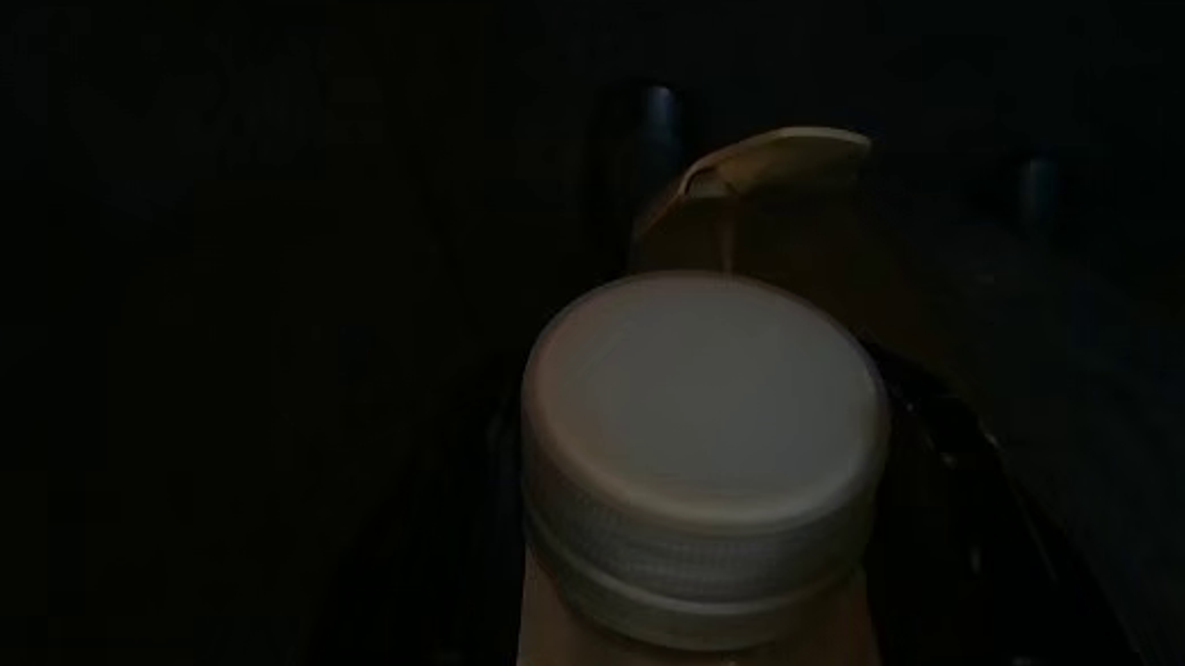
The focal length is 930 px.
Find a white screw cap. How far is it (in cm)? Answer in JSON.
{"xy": [703, 423], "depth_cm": 8.4}
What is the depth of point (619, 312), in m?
0.09
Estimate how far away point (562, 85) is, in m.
0.71
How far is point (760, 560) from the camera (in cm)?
8.7
